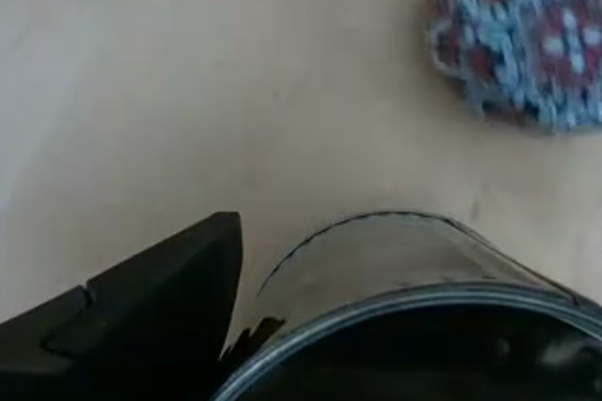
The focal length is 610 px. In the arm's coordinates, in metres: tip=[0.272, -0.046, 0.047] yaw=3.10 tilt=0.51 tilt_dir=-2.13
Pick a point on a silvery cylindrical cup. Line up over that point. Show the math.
Silvery cylindrical cup: at (456, 343)
Spot straight below the gripper: (353, 225)
Offset right in the image ≈ -0.007 m (measured parallel to the ground, though from here the point appears right of the landing spot)
Offset up in the image ≈ -0.010 m
Image right, in the arm's axes = (cos(yaw), sin(yaw)) = (cos(3.10), sin(3.10)) = (-0.999, 0.042)
Image up, in the arm's axes = (-sin(yaw), cos(yaw)) = (-0.042, -0.999)
Move = offset right × image right + offset up × image up = -0.007 × (-0.999, 0.042) + (-0.010) × (-0.042, -0.999) = (0.007, 0.010) m
New position = tip + move = (0.272, -0.046) + (0.007, 0.010) = (0.279, -0.036) m
Distance to move = √(0.007² + 0.010²) = 0.012 m
Lined up before the move (within 0.02 m)? 0.012 < 0.02, so yes
